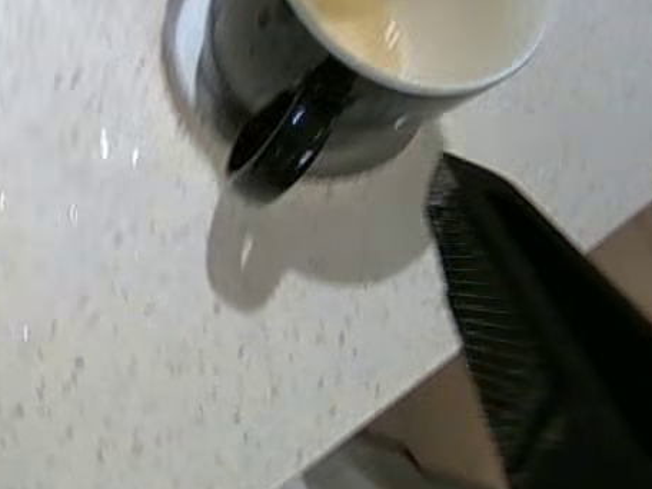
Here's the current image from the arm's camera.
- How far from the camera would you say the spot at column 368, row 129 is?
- about 298 mm
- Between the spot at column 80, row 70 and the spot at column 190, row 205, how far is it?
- about 62 mm
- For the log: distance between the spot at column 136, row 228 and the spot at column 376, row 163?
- about 93 mm
